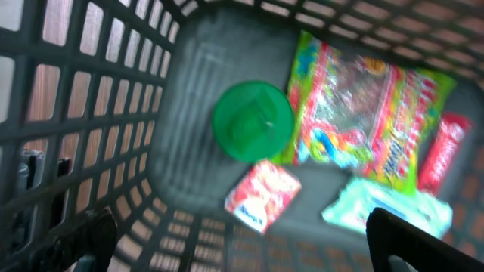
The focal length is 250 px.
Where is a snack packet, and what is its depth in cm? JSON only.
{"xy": [262, 195], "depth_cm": 26.0}
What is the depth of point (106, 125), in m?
0.172
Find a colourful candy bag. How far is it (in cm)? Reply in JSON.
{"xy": [364, 99], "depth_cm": 25.1}
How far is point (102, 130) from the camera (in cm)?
16.9
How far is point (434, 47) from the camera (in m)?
0.225
